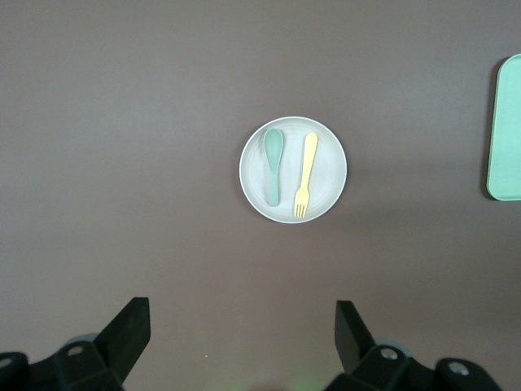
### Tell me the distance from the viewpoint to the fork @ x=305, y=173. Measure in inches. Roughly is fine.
Maybe 24 inches.

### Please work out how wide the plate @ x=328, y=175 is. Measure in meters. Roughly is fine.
About 0.20 meters across.

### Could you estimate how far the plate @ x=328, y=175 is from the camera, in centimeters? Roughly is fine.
Looks like 61 centimeters.

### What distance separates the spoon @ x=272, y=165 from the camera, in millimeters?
The spoon @ x=272, y=165 sits about 596 millimeters away.

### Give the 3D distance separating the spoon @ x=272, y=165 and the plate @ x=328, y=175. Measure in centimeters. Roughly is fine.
About 11 centimeters, straight-line.

